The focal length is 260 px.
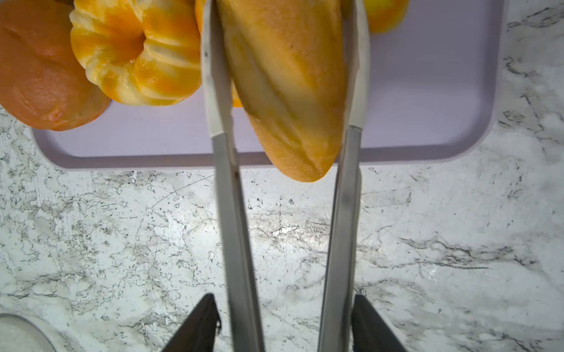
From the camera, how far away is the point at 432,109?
185 mm

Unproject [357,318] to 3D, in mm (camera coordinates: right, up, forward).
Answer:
(24, -41, 83)

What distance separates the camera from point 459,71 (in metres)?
0.175

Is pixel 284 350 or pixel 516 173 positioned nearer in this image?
pixel 516 173

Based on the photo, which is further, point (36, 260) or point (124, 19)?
point (36, 260)

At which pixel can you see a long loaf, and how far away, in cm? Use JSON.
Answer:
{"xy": [279, 57], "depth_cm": 12.7}

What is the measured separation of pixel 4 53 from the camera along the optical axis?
0.181m

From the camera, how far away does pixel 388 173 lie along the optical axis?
0.676ft

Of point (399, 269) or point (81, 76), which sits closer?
point (81, 76)

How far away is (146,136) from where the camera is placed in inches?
9.26

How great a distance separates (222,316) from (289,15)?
26.2 cm

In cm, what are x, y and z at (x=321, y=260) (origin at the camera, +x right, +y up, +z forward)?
(3.5, -6.9, 23.6)

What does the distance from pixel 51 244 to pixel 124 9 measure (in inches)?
10.27

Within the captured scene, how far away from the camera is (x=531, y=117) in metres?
0.176

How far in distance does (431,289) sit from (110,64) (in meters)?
0.293

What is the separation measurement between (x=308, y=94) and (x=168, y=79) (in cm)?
10.0

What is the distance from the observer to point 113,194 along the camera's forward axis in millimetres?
261

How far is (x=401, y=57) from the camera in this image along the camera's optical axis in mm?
180
